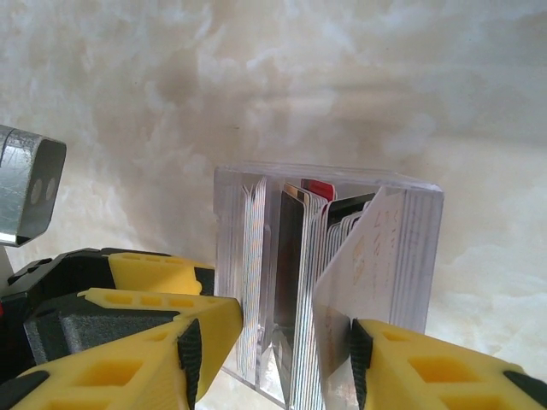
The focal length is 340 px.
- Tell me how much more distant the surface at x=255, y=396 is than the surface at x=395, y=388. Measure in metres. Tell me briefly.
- The gap is 0.160 meters.
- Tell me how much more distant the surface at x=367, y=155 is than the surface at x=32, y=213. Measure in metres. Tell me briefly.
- The gap is 0.041 meters.
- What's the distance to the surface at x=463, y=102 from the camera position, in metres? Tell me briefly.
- About 0.149 meters from the camera.
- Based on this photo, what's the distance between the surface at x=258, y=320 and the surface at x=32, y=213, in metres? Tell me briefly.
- My estimate is 0.101 meters.
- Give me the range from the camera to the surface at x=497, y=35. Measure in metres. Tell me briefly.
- Somewhere near 0.141 meters.
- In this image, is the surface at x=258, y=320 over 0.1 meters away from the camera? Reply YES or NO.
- YES
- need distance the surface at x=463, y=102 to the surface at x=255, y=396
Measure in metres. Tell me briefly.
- approx 0.211 meters
